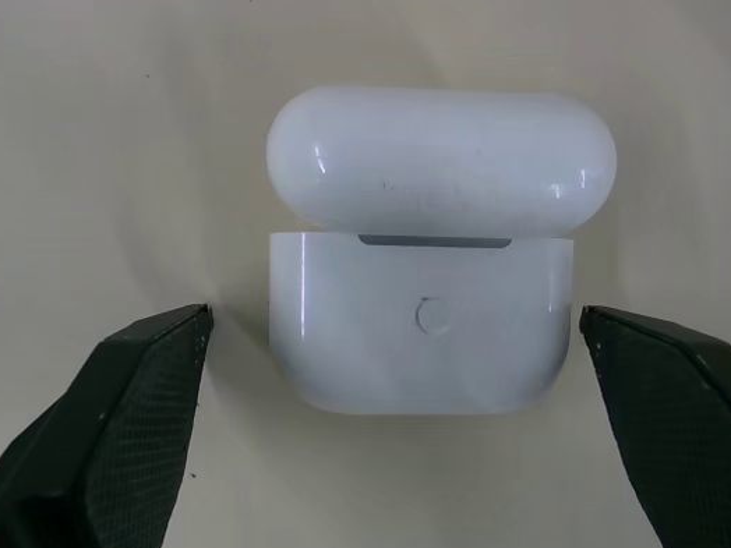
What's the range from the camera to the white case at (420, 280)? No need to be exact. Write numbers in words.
Eight centimetres
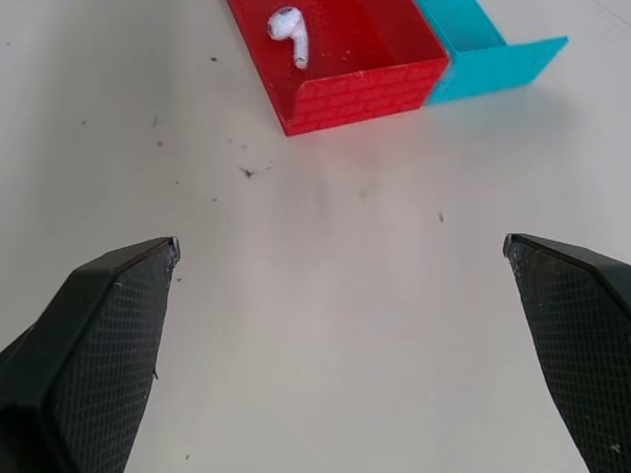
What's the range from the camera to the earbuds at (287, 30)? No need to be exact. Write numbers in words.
Twenty-six centimetres
